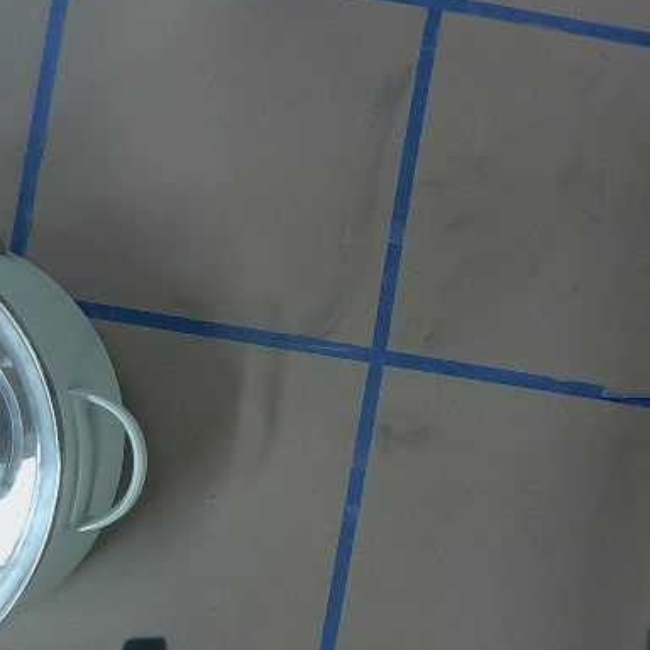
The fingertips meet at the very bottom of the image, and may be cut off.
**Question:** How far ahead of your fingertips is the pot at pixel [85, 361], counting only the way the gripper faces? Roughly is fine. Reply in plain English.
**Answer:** The axial distance from the jaws to the pot at pixel [85, 361] is 28 centimetres.

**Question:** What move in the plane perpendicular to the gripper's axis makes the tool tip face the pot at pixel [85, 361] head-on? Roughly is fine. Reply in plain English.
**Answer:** To face the pot at pixel [85, 361] head-on, the hand should translate 16 centimetres left and 3 centimetres up.

